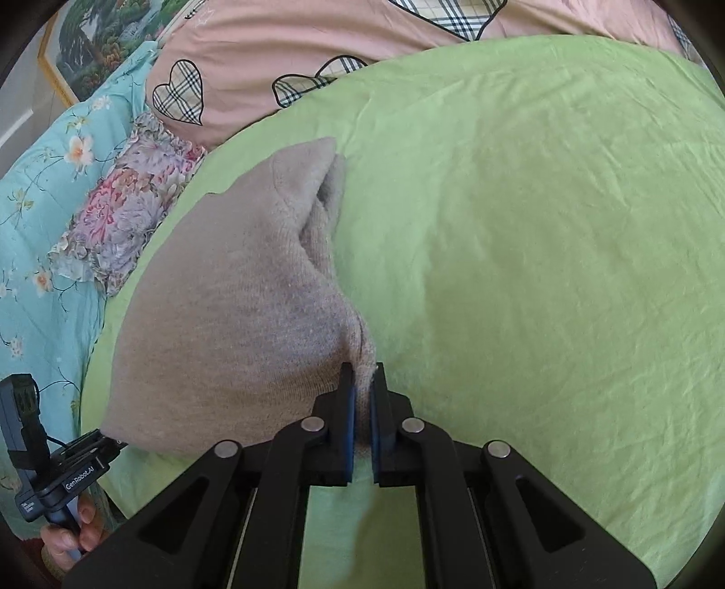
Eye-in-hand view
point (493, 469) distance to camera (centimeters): 5.7
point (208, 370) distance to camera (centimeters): 12.8
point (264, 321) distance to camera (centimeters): 12.6
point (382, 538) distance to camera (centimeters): 8.8
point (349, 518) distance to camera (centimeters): 10.1
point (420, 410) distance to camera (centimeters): 12.0
